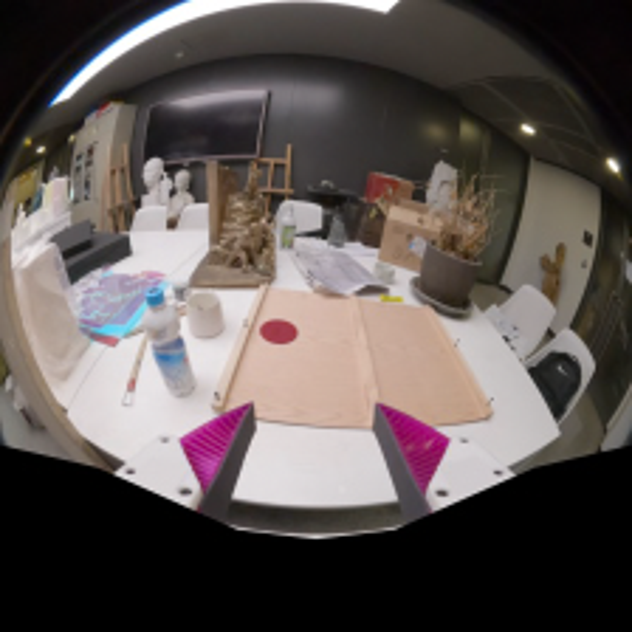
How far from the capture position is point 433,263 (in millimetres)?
767

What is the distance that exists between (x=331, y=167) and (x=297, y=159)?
0.402 metres

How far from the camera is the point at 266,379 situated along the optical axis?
471 mm

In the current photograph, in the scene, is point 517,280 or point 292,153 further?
point 517,280

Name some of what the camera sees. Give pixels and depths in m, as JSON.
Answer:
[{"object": "capped bottle", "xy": [173, 356], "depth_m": 0.347}, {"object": "red lid", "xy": [277, 331], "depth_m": 0.603}, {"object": "white table", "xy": [481, 354], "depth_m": 0.630}]

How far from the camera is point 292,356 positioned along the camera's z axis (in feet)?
1.765

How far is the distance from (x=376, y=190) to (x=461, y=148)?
147.8 centimetres

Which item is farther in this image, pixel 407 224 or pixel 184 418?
pixel 407 224

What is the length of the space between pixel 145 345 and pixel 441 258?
90.3cm

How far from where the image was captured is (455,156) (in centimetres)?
223.7

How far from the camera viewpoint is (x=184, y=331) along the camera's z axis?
553 mm

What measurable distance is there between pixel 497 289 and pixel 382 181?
323.5 centimetres

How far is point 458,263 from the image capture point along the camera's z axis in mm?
710

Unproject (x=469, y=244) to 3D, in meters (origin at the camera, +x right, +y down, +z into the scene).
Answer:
(0.565, -0.262, 0.761)

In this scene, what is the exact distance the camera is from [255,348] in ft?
1.775

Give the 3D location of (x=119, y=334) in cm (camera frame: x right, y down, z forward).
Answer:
(-51.6, 5.1, 48.4)

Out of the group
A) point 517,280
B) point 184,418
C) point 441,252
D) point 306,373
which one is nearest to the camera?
point 184,418

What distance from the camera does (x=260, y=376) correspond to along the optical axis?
47.5cm
